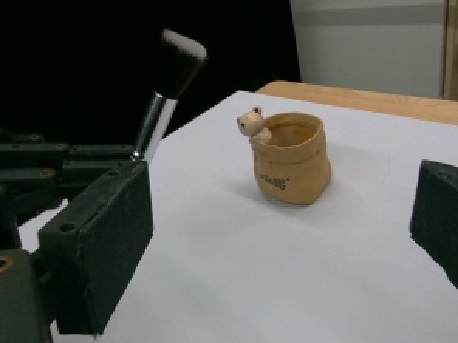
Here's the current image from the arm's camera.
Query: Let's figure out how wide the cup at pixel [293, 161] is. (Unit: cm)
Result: I'd put it at 7.7 cm.
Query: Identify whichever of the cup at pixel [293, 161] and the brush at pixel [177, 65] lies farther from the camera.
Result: The cup, I'd say.
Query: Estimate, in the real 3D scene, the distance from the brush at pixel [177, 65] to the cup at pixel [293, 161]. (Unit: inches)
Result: approx 7.1 in
